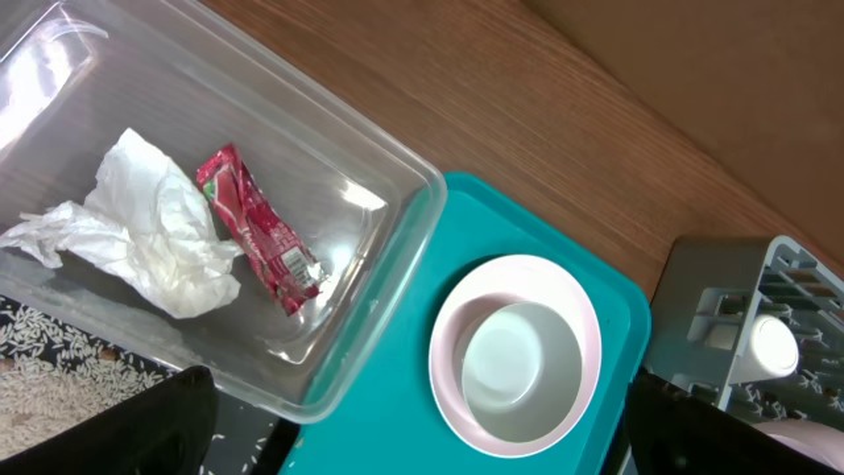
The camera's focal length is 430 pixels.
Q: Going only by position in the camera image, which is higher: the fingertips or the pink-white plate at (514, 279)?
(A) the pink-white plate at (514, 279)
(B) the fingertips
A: (A) the pink-white plate at (514, 279)
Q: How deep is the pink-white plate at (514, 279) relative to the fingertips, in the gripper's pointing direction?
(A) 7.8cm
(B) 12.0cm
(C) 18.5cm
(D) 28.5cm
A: (D) 28.5cm
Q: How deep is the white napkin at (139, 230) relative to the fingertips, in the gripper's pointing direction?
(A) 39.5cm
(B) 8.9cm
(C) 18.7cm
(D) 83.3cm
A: (C) 18.7cm
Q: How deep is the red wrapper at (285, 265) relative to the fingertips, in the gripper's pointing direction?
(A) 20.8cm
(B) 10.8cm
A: (A) 20.8cm
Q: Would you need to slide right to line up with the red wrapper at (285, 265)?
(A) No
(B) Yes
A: (A) No
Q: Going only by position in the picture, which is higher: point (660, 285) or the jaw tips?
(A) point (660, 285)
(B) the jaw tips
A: (A) point (660, 285)
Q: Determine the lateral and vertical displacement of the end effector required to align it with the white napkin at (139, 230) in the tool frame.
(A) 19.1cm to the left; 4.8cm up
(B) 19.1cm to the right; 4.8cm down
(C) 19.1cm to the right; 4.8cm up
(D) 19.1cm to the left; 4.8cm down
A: (D) 19.1cm to the left; 4.8cm down
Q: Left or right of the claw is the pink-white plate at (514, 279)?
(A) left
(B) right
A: (B) right
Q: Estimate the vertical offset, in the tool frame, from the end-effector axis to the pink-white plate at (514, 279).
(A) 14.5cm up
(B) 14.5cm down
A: (B) 14.5cm down
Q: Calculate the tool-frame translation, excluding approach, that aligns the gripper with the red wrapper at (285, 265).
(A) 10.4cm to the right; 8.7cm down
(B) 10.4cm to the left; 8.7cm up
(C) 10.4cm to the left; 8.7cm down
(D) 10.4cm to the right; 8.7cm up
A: (C) 10.4cm to the left; 8.7cm down
